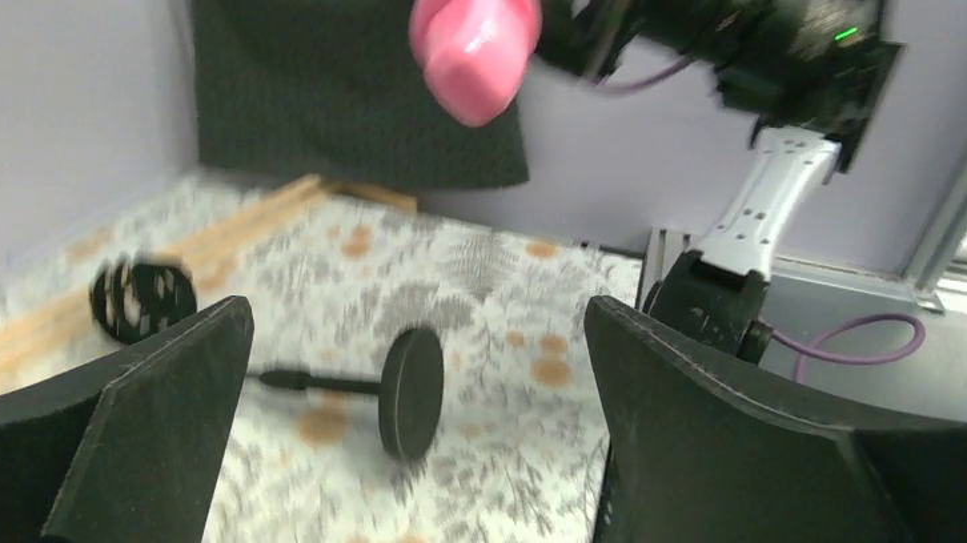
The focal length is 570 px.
> what sideways move puts the gripper in line with the pink microphone?
right 0.013 metres
> If I'm looking through this camera, how far away is the pink microphone?
roughly 0.132 metres
